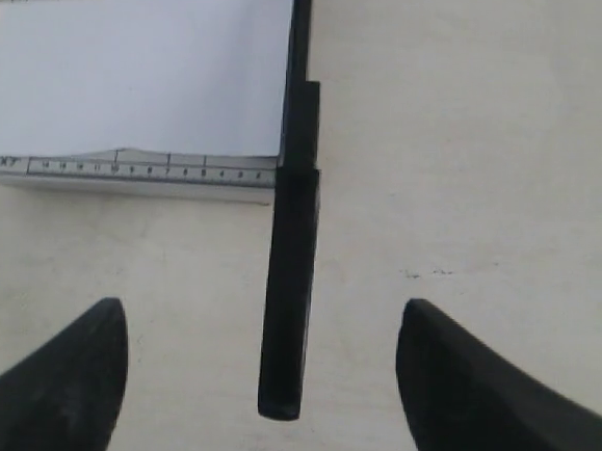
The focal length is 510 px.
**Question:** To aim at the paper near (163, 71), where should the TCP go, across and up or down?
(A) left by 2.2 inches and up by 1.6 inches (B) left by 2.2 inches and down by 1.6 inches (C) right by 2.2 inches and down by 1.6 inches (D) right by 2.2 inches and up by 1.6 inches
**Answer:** A

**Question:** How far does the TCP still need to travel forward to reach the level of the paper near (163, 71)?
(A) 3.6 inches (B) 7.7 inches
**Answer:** B

